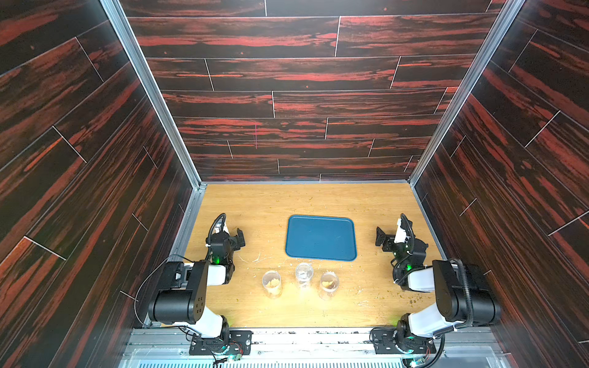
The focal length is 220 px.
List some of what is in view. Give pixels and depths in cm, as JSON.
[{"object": "clear jar with yellow snacks", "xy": [271, 279], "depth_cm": 81.7}, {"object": "clear empty plastic jar", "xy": [304, 270], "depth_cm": 86.6}]
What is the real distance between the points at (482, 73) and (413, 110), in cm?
23.6
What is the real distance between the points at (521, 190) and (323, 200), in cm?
71.1
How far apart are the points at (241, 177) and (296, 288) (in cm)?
65.9
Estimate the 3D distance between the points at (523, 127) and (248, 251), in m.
1.014
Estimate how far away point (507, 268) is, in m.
0.702
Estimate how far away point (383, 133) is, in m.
1.010
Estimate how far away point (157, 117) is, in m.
0.926
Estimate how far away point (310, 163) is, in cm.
114.6
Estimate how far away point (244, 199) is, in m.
1.164
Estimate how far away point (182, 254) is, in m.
0.981
